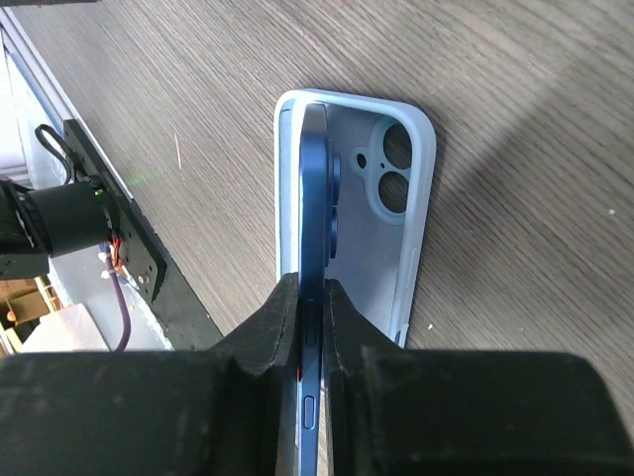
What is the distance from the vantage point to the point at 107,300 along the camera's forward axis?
52.2 centimetres

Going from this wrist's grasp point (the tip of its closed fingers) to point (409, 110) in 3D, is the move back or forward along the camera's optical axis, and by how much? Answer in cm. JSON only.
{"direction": "back", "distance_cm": 2.2}

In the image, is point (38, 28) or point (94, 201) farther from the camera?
point (38, 28)

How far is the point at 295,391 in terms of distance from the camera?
0.383 feet

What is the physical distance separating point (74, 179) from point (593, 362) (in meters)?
0.450

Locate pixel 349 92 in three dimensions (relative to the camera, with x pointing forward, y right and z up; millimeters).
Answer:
(152, 12, 57)

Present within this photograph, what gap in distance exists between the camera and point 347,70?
0.149m

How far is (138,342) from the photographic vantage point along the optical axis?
0.482 m

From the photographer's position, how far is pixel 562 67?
0.102 meters

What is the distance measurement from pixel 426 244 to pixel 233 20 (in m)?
0.140

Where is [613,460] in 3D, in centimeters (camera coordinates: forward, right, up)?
(2.8, 2.2, -1.6)

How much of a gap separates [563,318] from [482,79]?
0.079 m

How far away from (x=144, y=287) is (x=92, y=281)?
0.229m

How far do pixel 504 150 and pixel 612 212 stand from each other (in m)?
0.033

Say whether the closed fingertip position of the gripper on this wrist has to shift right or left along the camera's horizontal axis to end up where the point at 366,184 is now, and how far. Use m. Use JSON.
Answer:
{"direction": "right", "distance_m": 0.022}

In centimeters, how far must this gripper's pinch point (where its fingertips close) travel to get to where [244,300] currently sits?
12.6

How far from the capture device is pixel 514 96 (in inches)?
4.41

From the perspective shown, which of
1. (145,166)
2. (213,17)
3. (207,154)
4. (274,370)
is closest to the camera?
(274,370)

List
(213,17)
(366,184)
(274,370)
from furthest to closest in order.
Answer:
(213,17), (366,184), (274,370)

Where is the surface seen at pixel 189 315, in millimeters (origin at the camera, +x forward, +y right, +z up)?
(337, -112, -68)

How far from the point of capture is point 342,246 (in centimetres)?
17.8

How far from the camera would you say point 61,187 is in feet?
1.134

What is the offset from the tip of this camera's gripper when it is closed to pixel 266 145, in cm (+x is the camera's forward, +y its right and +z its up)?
(4.7, -2.3, 6.5)

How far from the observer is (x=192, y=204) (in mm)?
272

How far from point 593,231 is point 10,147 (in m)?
0.742

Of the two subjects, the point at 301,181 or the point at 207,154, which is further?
the point at 207,154

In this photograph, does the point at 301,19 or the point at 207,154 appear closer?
the point at 301,19
